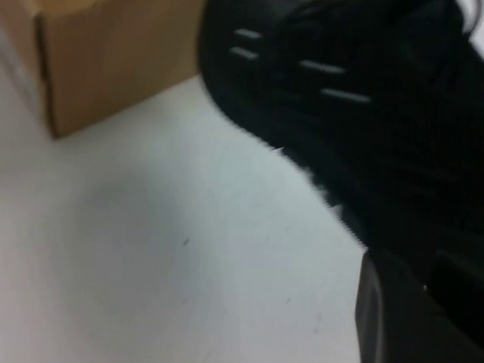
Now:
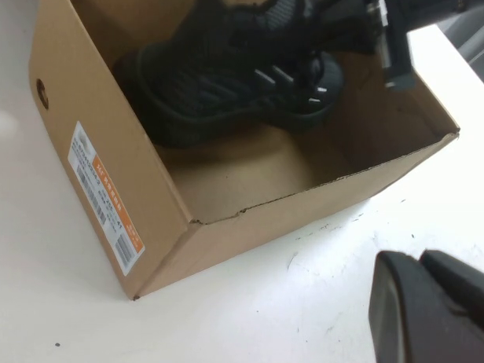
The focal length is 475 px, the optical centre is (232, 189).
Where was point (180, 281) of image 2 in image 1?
[104, 120]
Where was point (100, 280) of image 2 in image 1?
[26, 127]
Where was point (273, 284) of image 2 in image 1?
[199, 112]
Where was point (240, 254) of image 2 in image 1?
[164, 91]
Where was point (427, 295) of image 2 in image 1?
on the gripper
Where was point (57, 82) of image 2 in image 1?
out of view
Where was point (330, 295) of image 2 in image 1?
hidden
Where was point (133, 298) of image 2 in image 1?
[56, 136]
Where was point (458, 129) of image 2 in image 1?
out of view
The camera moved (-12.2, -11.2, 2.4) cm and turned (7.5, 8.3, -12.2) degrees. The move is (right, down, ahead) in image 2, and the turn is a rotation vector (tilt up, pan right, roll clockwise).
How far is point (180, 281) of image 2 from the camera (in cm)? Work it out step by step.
Same point in image 1: (104, 120)
Lens distortion: small
Without the rotation = (104, 120) rotated by (-7.5, -8.3, 12.2) degrees = (41, 147)
Disparity in x = 41 - 180 = -139 px
Pixels from centre = 41 - 232 = -191 px
Depth = (focal length * move right - pixels from centre * move ahead) / disparity = (475 * (-12.2) - (-191) * 2.4) / (-139) = (-5795 - (-458.4)) / (-139) = -5336.6 / (-139) = 38.4 cm
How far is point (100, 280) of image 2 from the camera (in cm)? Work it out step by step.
Same point in image 1: (26, 127)
Lens distortion: small
Without the rotation = (26, 127) rotated by (-7.5, -8.3, 12.2) degrees = (-45, 135)
Disparity in x = -45 - 100 = -145 px
Pixels from centre = -45 - 232 = -277 px
Depth = (focal length * move right - pixels from centre * move ahead) / disparity = (475 * (-12.2) - (-277) * 2.4) / (-145) = (-5795 - (-664.8)) / (-145) = -5130.2 / (-145) = 35.4 cm
